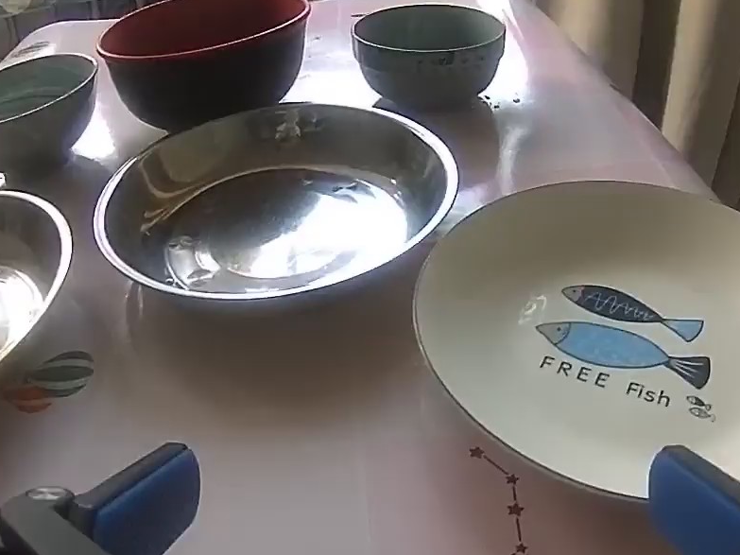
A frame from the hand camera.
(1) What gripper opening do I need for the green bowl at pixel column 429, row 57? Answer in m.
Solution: 0.103
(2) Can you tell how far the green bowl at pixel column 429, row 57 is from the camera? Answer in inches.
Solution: 18.1
